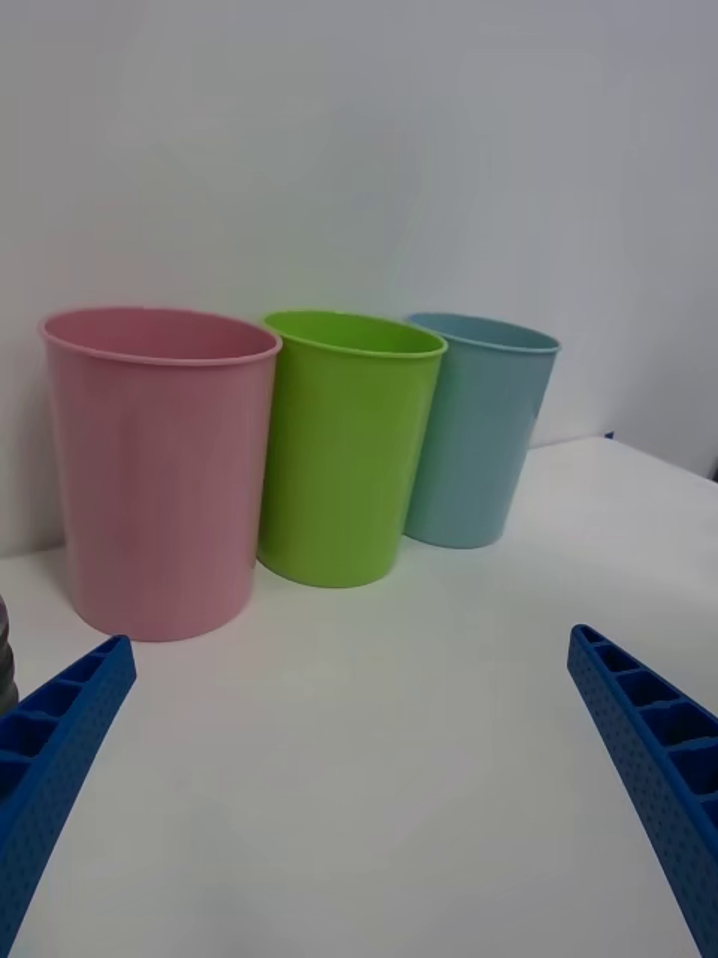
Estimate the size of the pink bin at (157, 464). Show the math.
Real size: about 26.6 cm
Edges: (160, 309), (160, 641)
Apparent size = 641 - 309 = 332 px
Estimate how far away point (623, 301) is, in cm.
88.3
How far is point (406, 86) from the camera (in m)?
0.541
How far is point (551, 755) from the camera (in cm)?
38.1
